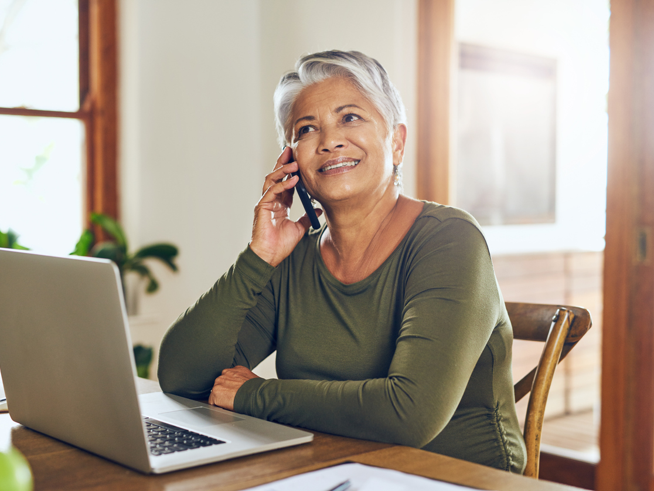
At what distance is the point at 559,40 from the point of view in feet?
9.75

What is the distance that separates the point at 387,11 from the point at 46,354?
2367mm

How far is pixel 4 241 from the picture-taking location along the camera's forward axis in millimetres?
2783

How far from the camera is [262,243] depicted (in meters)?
1.36

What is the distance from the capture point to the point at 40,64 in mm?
3148

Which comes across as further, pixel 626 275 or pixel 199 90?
pixel 199 90

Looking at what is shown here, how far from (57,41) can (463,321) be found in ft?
9.43

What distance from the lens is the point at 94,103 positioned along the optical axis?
10.7 ft

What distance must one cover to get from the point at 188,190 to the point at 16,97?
919 mm

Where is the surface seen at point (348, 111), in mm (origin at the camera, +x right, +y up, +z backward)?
(48, 291, -1423)

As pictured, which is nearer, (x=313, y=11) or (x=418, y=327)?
(x=418, y=327)

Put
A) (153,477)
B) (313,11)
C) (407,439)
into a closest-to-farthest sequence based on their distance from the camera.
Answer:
(153,477)
(407,439)
(313,11)

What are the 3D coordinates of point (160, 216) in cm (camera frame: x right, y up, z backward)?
(-83, 14, -323)

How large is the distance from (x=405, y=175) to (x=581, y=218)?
2.85 ft

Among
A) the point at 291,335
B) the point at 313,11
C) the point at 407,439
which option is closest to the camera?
the point at 407,439

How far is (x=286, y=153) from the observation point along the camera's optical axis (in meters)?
1.51

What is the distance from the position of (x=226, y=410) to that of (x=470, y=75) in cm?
237

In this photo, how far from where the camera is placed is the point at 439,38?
275cm

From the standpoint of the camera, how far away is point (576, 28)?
2675 mm

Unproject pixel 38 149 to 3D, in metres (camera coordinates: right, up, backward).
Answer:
(-1.41, 0.47, -3.17)

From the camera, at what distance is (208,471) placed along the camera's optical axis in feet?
2.47

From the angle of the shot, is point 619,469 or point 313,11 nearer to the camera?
point 619,469

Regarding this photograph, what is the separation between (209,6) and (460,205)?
1.63 meters
